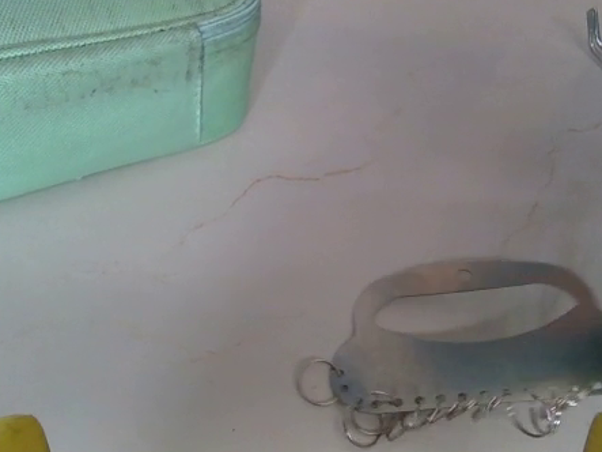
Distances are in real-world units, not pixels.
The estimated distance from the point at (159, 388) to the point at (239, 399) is 3.7 centimeters.
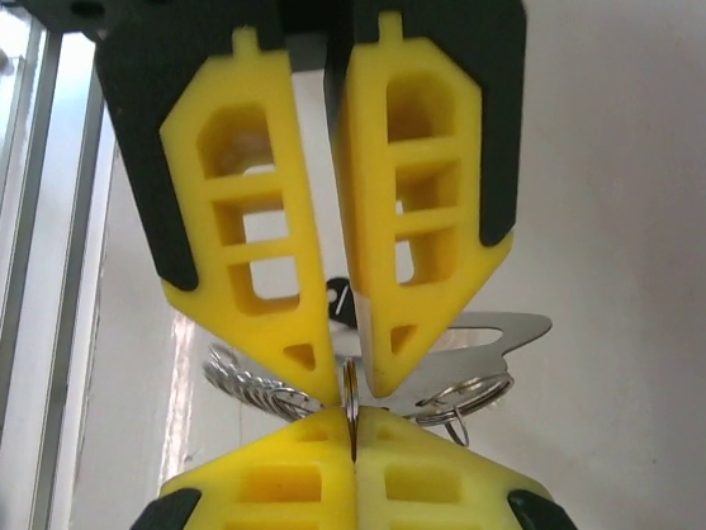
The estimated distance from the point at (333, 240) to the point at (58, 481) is 17.5 centimeters.
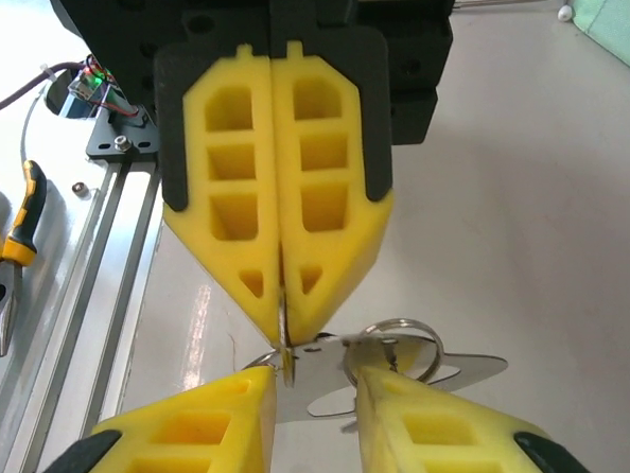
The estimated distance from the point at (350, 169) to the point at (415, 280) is 19.8 centimeters.
